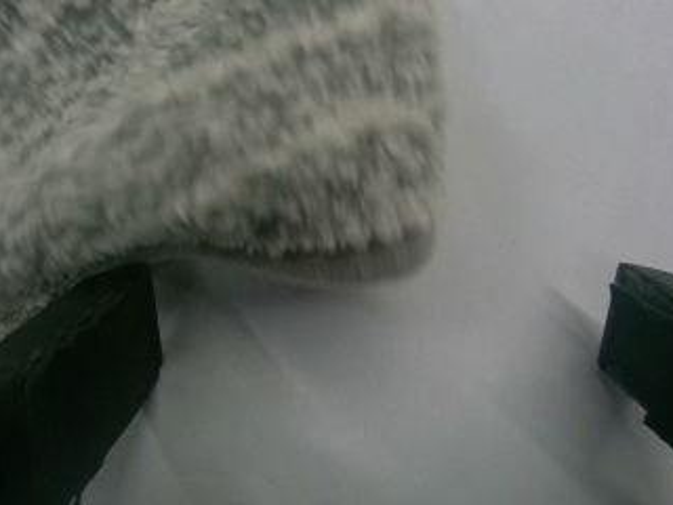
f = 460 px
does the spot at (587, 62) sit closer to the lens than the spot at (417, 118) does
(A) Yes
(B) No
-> B
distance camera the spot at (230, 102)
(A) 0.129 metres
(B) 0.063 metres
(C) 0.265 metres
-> B
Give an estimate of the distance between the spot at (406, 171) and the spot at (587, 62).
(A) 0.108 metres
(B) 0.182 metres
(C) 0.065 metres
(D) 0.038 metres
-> A
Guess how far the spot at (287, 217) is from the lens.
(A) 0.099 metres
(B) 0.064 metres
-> B
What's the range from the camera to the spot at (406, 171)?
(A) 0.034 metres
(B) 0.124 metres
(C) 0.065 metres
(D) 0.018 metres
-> C
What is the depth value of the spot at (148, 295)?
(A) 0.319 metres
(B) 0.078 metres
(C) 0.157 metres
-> B
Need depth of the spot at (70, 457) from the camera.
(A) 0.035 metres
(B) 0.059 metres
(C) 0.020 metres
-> B
